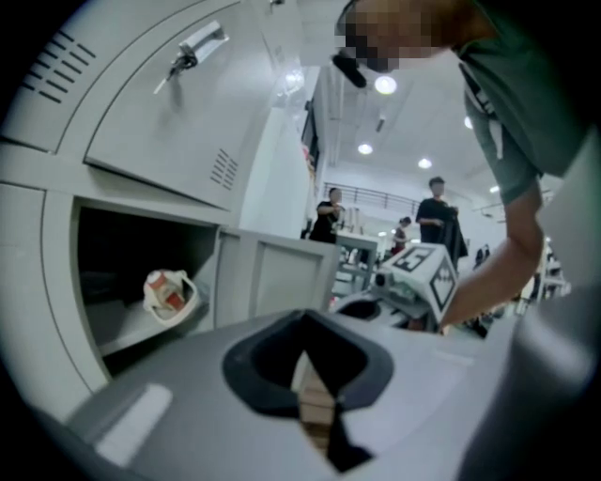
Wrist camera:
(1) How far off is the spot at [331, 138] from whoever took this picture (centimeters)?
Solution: The spot at [331, 138] sits about 472.8 centimeters away.
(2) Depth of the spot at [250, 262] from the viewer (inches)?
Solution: That's 9.1 inches.
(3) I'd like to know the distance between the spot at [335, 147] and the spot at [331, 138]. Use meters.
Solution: 0.442 meters or so.
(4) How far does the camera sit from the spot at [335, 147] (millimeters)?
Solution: Close to 5066 millimeters.
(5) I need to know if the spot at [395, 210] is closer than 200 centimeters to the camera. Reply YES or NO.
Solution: NO
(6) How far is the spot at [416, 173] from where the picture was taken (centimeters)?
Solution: I'd estimate 522.8 centimeters.
